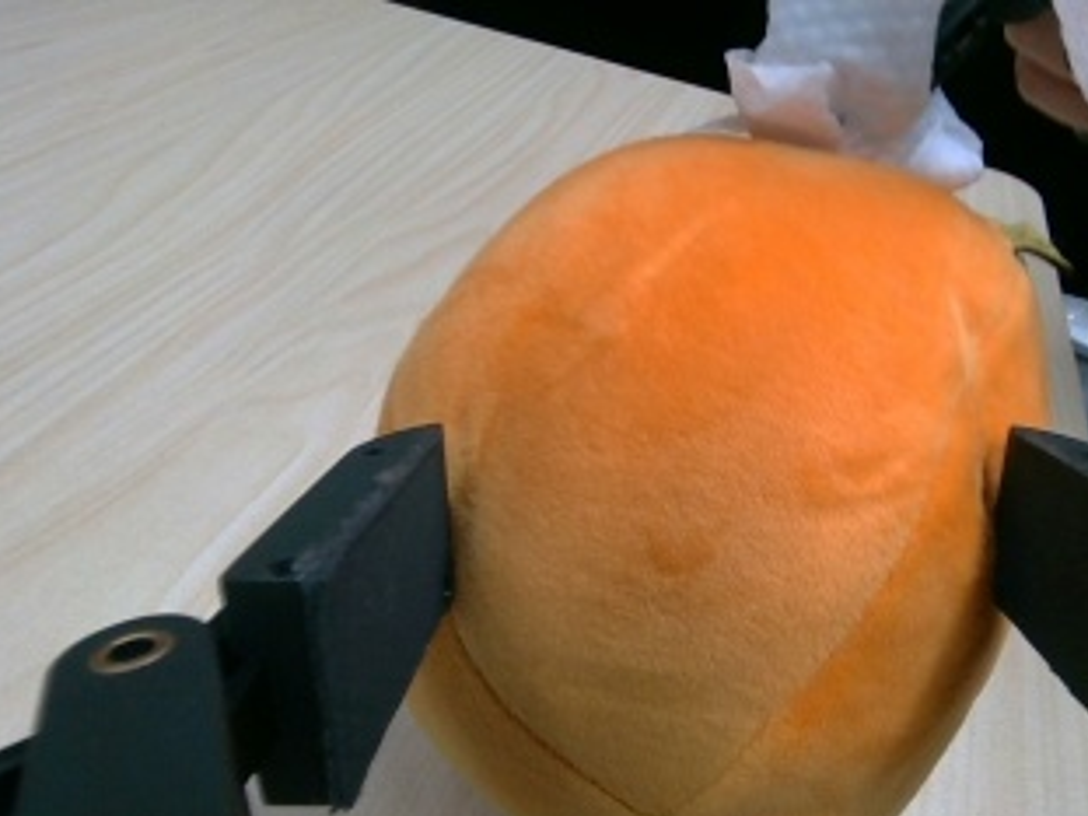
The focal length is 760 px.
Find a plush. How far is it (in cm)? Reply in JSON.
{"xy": [718, 474], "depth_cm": 8.4}
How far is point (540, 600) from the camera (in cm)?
8.5
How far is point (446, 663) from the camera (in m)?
0.093
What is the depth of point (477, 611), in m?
0.090
